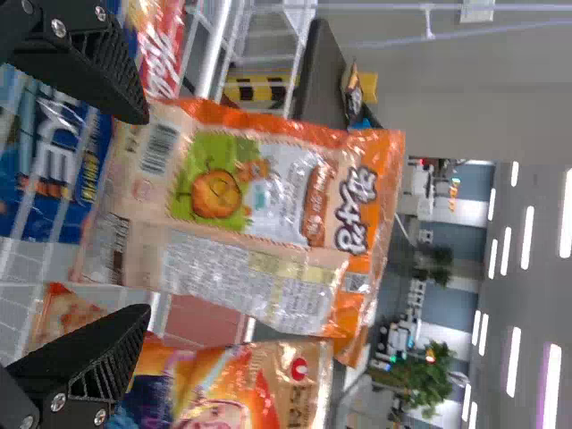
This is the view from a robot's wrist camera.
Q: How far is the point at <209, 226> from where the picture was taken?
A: ~8.9 inches
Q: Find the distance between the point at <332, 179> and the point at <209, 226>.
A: ~3.3 inches
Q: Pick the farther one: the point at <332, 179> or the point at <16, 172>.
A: The point at <16, 172>
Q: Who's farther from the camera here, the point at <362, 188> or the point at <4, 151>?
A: The point at <4, 151>
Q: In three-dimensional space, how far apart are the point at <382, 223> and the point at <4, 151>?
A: ~11.3 inches
